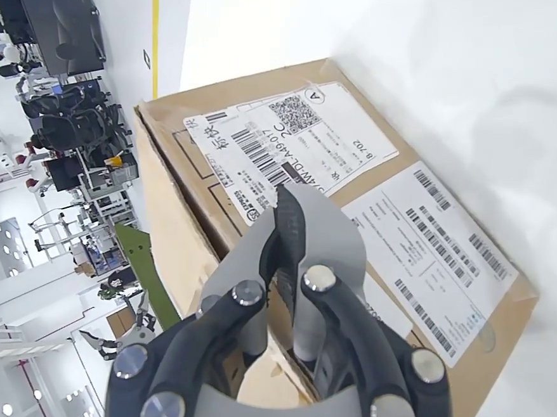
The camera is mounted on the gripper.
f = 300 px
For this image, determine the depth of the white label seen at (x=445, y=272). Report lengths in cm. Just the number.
17.3
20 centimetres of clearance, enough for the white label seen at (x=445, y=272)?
Yes.
